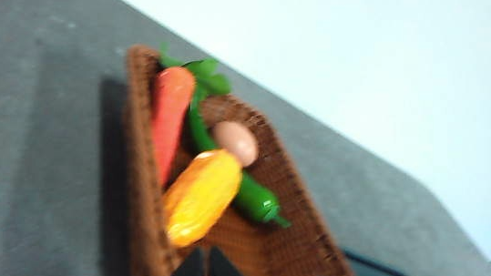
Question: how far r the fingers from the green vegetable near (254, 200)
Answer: 26.3 cm.

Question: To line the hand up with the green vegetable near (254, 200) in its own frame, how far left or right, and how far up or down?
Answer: 4.4 cm right, 9.9 cm down.

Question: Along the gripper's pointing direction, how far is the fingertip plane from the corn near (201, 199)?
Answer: 16.1 cm.

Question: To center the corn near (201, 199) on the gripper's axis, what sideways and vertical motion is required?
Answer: 0.4 cm left, 5.9 cm down.

